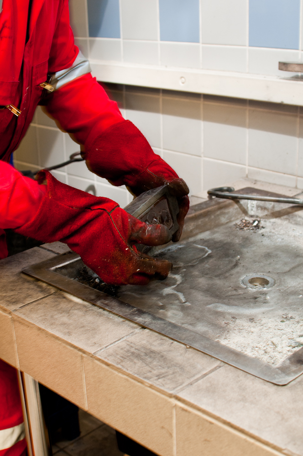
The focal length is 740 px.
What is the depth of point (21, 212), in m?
1.36
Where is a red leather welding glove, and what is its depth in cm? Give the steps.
Pixel: (98, 234)
Edge pixels: (41, 202), (168, 272)
Apparent size = √((168 − 41)² + (272 − 202)²) = 145 px
Real size ≈ 27.0 cm
Depth = focal length × real size / apparent size = 740 × 27.0 / 145 = 137.8 cm
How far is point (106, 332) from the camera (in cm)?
129.8
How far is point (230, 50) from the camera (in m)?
1.93
